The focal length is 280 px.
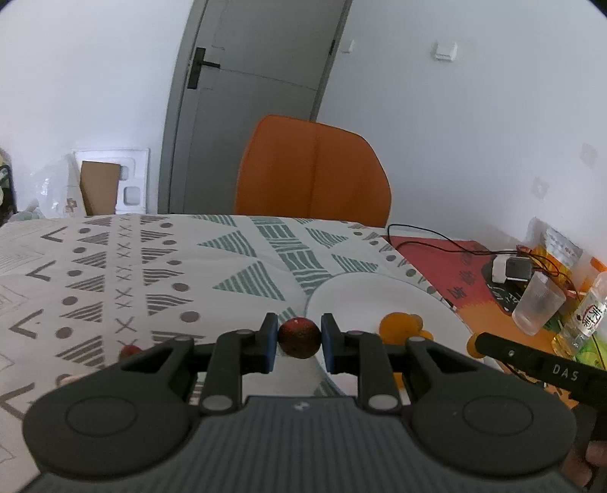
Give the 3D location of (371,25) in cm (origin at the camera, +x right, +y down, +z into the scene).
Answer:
(37.8, -121.9, 110.3)

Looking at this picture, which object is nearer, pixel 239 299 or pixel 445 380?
pixel 445 380

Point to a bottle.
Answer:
[590,314]

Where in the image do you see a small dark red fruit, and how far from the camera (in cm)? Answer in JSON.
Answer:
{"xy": [299, 338], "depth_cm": 12.6}

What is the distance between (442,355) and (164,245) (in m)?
0.34

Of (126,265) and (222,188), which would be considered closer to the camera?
(126,265)

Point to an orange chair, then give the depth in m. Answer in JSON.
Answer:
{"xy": [313, 170], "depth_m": 0.763}

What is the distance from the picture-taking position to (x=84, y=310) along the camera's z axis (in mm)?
207

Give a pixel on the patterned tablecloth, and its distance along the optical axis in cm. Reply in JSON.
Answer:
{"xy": [151, 266], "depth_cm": 29.3}

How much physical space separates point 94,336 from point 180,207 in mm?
1521

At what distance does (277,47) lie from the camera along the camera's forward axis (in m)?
1.26

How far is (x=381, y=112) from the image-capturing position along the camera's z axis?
45.11 inches

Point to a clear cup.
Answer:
[536, 303]

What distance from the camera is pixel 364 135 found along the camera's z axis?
1.26 m

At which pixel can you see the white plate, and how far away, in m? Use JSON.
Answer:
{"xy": [364, 295], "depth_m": 0.318}

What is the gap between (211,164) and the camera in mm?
1515

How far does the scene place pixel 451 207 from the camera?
889mm

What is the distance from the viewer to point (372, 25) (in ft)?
3.60

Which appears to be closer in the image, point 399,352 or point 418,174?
point 399,352

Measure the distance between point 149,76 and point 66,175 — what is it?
65.4cm

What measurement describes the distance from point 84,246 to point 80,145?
1353mm

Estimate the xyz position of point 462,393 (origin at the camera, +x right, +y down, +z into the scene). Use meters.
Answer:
(0.041, 0.035, 0.057)

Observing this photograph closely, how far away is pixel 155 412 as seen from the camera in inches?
2.01
